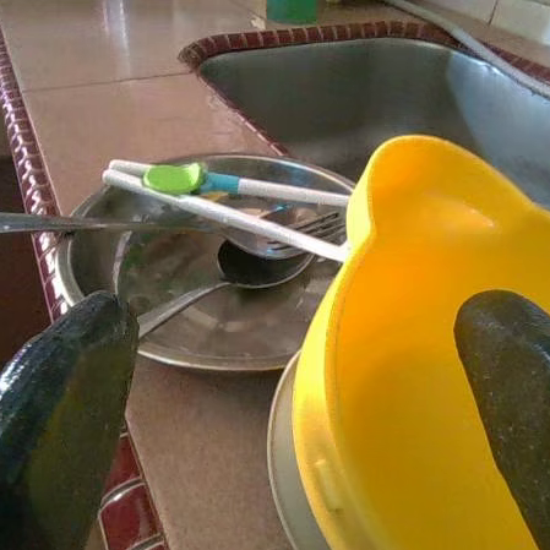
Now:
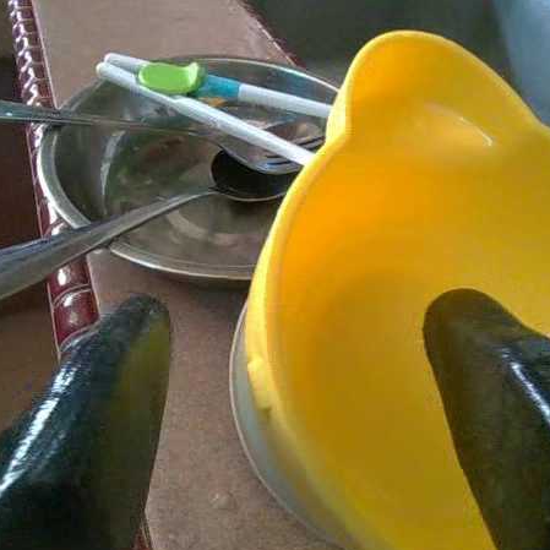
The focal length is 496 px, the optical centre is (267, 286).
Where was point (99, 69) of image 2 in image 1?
[106, 176]
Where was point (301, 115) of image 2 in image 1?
[299, 203]
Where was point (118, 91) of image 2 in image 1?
[124, 194]
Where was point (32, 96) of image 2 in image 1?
[35, 202]
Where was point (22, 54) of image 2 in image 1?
[22, 163]
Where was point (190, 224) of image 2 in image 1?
[204, 315]
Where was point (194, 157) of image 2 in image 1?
[199, 249]
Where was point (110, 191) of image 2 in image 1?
[123, 288]
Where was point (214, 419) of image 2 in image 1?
[254, 514]
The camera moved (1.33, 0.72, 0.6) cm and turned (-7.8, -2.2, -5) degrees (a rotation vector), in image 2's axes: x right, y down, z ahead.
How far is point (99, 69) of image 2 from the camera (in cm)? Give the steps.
In image 1: (106, 176)
Lens distortion: small
Without the rotation = (106, 176) rotated by (7.8, 2.2, 5) degrees = (134, 91)
Shift in x = 134 - 99 = 35 px
Pixels from centre = 134 - 267 = -133 px
Depth = (focal length × move right - pixels from centre × move ahead) / shift = (496 × 1.33 - (-133) × 0.6) / 35 = (659.68 - (-79.8)) / 35 = 739.48 / 35 = 21.1 cm
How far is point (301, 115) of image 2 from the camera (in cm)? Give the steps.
In image 1: (299, 203)
Lens distortion: small
Without the rotation = (299, 203) rotated by (7.8, 2.2, 5) degrees = (330, 135)
Shift in x = 330 - 301 = 29 px
Pixels from centre = 330 - 267 = 63 px
Depth = (focal length × move right - pixels from centre × move ahead) / shift = (496 × 1.33 - 63 × 0.6) / 29 = (659.68 - 37.8) / 29 = 621.88 / 29 = 21.4 cm
